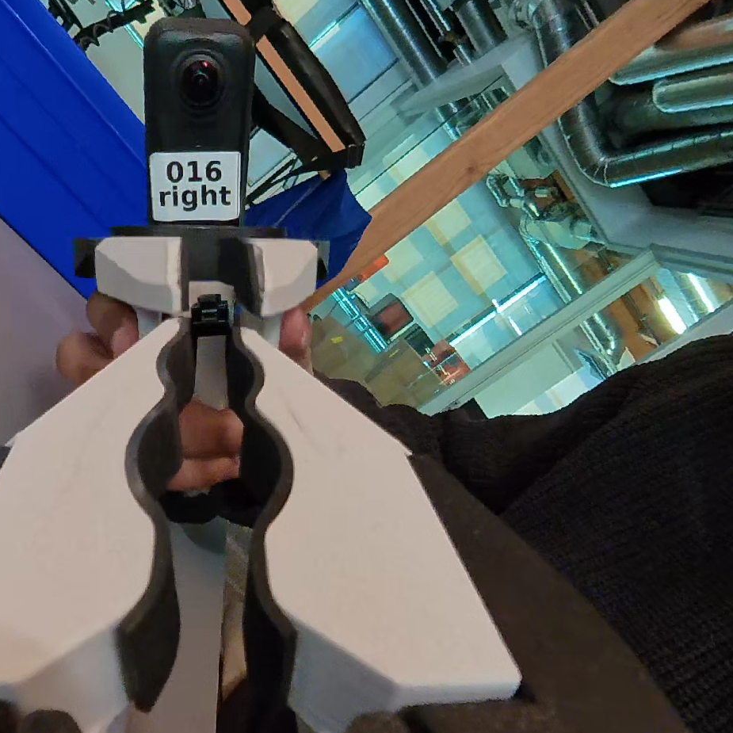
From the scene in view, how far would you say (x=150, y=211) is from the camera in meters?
0.276

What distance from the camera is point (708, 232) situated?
3889 mm

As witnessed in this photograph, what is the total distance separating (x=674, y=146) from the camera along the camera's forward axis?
3670 mm

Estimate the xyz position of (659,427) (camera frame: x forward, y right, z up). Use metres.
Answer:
(0.362, 0.139, -0.032)

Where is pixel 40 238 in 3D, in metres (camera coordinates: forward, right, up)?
(0.417, -0.233, 0.091)

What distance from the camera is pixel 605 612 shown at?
296mm

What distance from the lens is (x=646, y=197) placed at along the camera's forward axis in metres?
4.523

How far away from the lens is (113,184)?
412 millimetres

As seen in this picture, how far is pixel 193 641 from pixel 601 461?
0.226 meters

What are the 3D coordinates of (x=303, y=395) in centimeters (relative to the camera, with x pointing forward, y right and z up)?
(10.8, -1.2, -0.5)

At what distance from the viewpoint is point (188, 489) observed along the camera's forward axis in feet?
0.869

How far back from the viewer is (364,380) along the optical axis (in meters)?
4.818

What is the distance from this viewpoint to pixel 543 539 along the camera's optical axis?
0.345m
